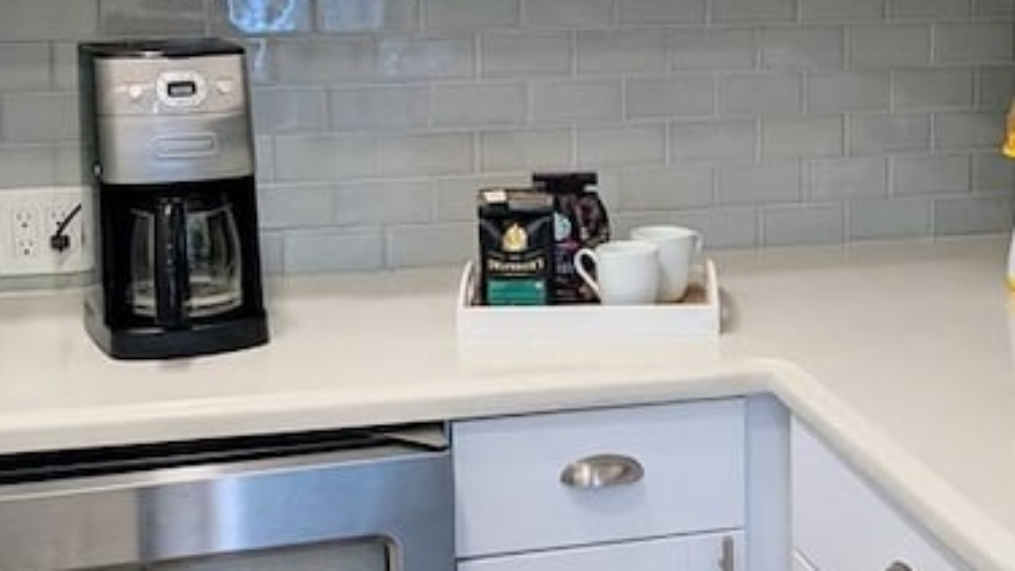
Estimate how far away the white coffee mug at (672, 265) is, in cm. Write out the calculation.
Endpoints: (665, 224), (665, 303)
True size ≈ 10.2 cm
Apparent size = 303 - 224 = 79 px
Focal length ≈ 1750 px
Depth = focal length · true size / apparent size = 1750 · 10.2 / 79 = 225.9 cm
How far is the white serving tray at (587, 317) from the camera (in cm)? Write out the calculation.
Endpoints: (456, 309), (722, 302)
True size ≈ 33.4 cm
Apparent size = √((722 - 456)² + (309 - 302)²) = 266 px
Depth = focal length · true size / apparent size = 1750 · 33.4 / 266 = 219.7 cm
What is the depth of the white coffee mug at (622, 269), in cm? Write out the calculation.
Endpoints: (576, 271), (660, 271)
True size ≈ 10.6 cm
Apparent size = 660 - 576 = 84 px
Depth = focal length · true size / apparent size = 1750 · 10.6 / 84 = 220.8 cm
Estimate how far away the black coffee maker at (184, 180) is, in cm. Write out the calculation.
Endpoints: (167, 42), (180, 359)
True size ≈ 38.8 cm
Apparent size = √((180 - 167)² + (359 - 42)²) = 317 px
Depth = focal length · true size / apparent size = 1750 · 38.8 / 317 = 214.2 cm
